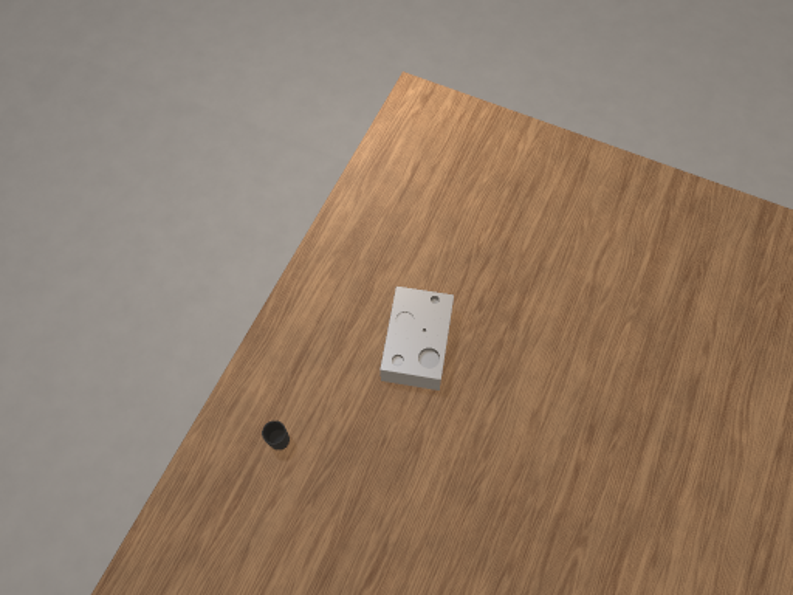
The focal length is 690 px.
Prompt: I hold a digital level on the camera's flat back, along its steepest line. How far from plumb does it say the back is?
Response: 65°

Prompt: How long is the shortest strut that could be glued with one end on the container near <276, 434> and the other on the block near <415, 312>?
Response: 16.3 cm

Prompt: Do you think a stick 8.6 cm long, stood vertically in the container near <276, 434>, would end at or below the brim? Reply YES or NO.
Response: NO

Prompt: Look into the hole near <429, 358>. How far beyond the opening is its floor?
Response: 1.3 cm

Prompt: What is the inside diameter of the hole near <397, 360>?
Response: 1.9 cm

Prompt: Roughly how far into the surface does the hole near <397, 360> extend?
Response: 1.0 cm

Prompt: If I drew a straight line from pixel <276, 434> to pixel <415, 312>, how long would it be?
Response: 28.4 cm

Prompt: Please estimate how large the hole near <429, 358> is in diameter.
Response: 3.3 cm

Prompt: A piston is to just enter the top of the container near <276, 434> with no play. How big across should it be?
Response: 3.2 cm

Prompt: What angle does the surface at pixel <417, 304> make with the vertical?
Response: 89°

